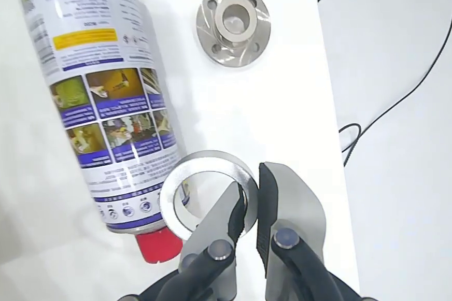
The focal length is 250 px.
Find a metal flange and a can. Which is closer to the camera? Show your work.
Metal flange: pixel (232, 17), depth ≈ 18.1 cm
Can: pixel (82, 15), depth ≈ 12.5 cm
Compare the depths: 12.5 < 18.1
Closer to the camera: can
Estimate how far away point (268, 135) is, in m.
0.224
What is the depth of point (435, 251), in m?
1.035
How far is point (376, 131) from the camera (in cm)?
85.5
